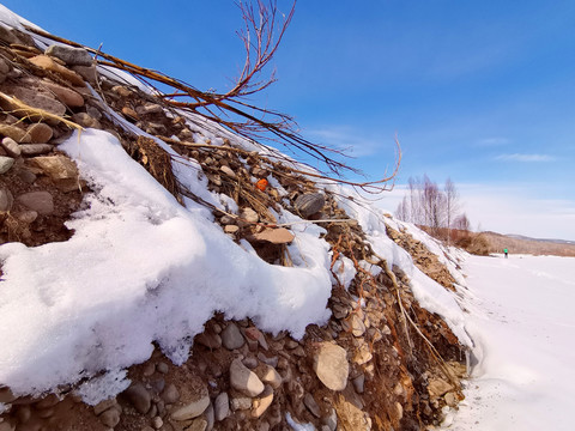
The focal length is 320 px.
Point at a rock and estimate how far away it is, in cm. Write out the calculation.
Position in the image: (58, 68)
Edge pixels: (31, 58), (84, 84)
Size in pixels = sqrt((84 - 31)^2 + (84 - 58)^2) = 59 px
Real size ≈ 13.0 cm
Distance = focal length * real size / size in pixels = 320 * 13.0 / 59 = 70.5 cm
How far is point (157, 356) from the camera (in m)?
0.497
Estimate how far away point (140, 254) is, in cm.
52.1
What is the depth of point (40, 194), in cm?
53.1
